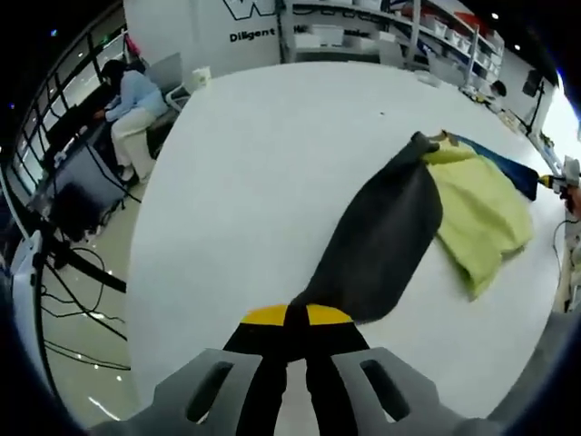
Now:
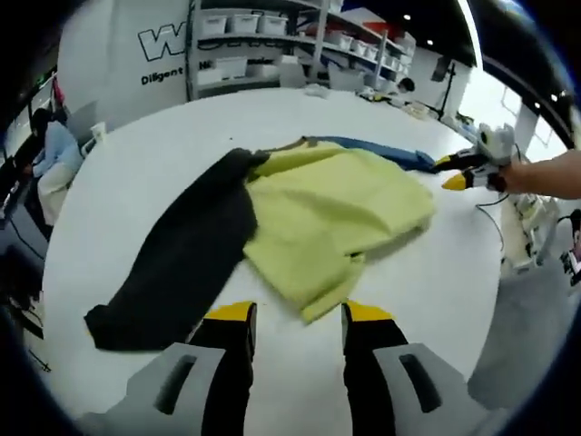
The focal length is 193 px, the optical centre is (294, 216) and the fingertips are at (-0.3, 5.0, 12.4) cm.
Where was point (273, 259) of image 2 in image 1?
[460, 245]
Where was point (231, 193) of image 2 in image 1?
[419, 177]
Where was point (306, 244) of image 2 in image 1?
[475, 238]
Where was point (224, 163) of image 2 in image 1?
[416, 146]
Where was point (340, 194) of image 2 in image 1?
[485, 200]
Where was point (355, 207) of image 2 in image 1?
[499, 216]
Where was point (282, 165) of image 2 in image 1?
[442, 158]
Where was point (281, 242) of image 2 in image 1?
[457, 231]
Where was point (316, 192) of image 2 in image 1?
[474, 194]
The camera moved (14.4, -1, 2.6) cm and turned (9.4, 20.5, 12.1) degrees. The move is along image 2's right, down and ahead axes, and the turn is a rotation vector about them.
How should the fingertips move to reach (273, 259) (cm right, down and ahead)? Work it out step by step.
Same point in image 1: (460, 245)
Lens distortion: too large to triangulate
Depth by eye ~ 18.3 cm
Right of the camera = (x - centre x) * depth / focal length = (273 - 294) * 18.3 / 193 = -2.0 cm
Down from the camera = (y - centre y) * depth / focal length = (259 - 216) * 18.3 / 193 = 4.1 cm
From the fingertips = (right, down, depth) - fingertips = (-2.0, 4.1, 18.3) - (-0.3, 5.0, 12.4) = (-1.7, -0.9, 5.9) cm
Would closing now pinch that exact spot? no
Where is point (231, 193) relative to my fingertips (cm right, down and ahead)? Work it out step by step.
Same point in image 1: (419, 177)
Lens distortion: too large to triangulate
Depth by eye ~ 22.9 cm
Right of the camera ~ -7.7 cm
Down from the camera ~ -2.8 cm
From the fingertips = (right, down, depth) - fingertips = (-7.7, -2.8, 22.9) - (-0.3, 5.0, 12.4) = (-7.4, -7.8, 10.5) cm
Would closing now pinch that exact spot? no
